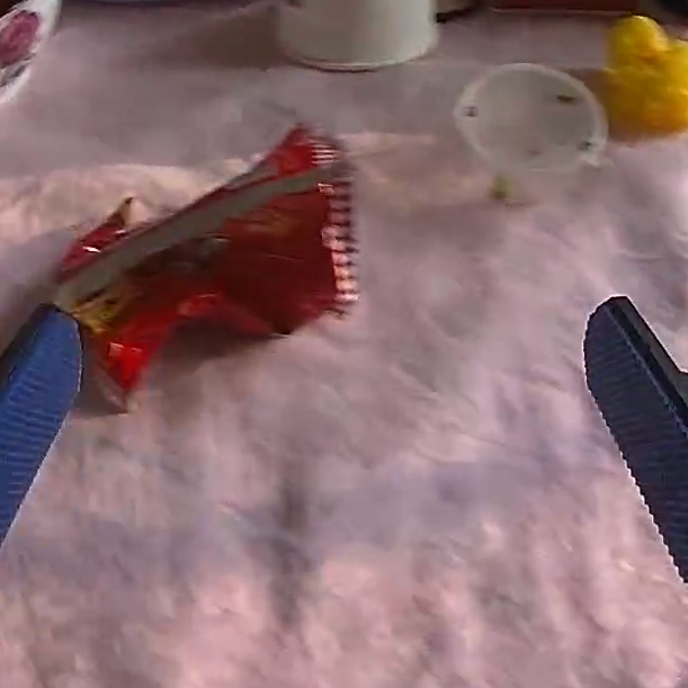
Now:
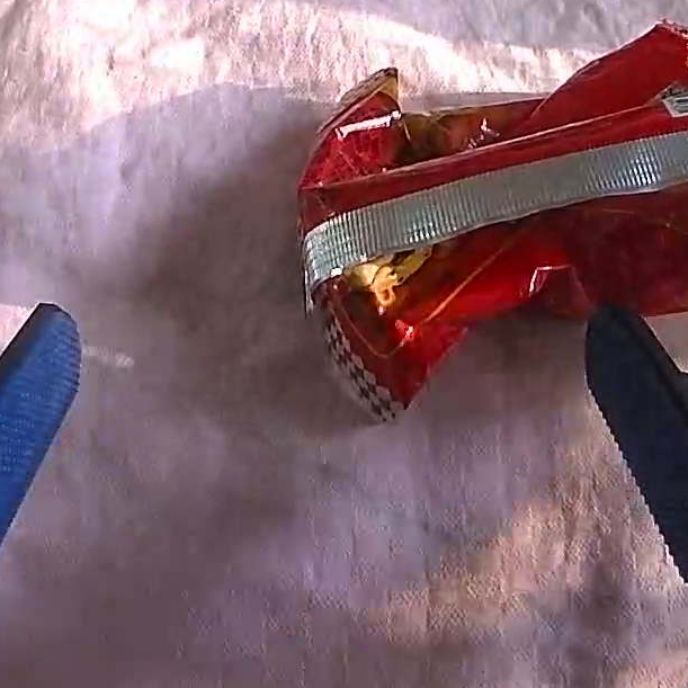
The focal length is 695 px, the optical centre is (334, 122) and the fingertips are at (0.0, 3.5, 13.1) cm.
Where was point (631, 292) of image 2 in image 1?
[276, 304]
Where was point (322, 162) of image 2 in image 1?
[69, 262]
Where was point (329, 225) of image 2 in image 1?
[59, 291]
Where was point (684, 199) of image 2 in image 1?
[285, 238]
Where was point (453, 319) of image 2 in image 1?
[140, 333]
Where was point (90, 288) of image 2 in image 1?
out of view
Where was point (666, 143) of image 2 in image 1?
[222, 206]
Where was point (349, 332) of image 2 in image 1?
[91, 353]
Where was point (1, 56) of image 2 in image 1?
out of view
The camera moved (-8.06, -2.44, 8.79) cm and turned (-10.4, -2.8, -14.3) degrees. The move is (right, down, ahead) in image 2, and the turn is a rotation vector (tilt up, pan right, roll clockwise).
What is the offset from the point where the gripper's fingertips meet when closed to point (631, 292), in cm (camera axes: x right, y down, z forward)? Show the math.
Same point in image 1: (276, 304)
Lens distortion: too large to triangulate
Estimated depth: about 12.9 cm
Right of the camera: about 6.0 cm
Down from the camera: about 3.5 cm
Offset = (right, down, depth) - fingertips = (6.0, 3.5, 12.9) - (0.0, 3.5, 13.1) = (6.0, 0.0, -0.2) cm
If I closed now, would that point be between the fingertips? no
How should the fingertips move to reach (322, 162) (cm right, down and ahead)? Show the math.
Same point in image 1: (69, 262)
Lens distortion: too large to triangulate
Estimated depth: about 14.1 cm
Right of the camera = (x - centre x) * depth / focal length = (322 - 334) * 14.1 / 695 = -0.2 cm
Down from the camera = (y - centre y) * depth / focal length = (162 - 122) * 14.1 / 695 = 0.8 cm
Offset = (right, down, depth) - fingertips = (-0.2, 0.8, 14.1) - (0.0, 3.5, 13.1) = (-0.2, -2.7, 1.0) cm
If I closed now, would that point be between the fingertips? no
